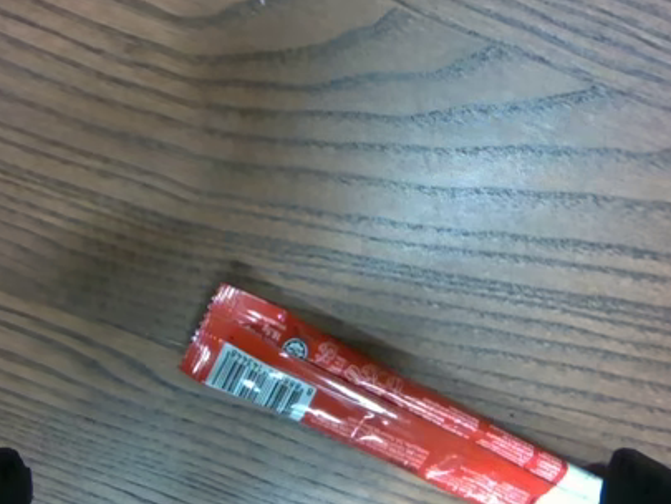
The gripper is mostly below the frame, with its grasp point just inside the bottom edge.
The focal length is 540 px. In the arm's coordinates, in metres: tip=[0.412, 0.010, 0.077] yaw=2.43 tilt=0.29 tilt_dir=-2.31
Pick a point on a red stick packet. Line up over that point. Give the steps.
Red stick packet: at (232, 360)
Where the gripper would land: (302, 359)
Error right in the picture ≈ -0.022 m
Error up in the picture ≈ 0.000 m
Picture right, in the arm's axes = (cos(yaw), sin(yaw)) = (cos(2.43), sin(2.43)) = (-0.757, 0.653)
Picture up, in the arm's axes = (-sin(yaw), cos(yaw)) = (-0.653, -0.757)
Move = error right × picture right + error up × picture up = -0.022 × (-0.757, 0.653) + 0.000 × (-0.653, -0.757) = (0.017, -0.014) m
New position = tip + move = (0.412, 0.010) + (0.017, -0.014) = (0.429, -0.004) m
Distance to move = √(0.017² + (-0.014)²) = 0.022 m
Already lined up (within 0.02 m)? 0.022 ≥ 0.02, so no
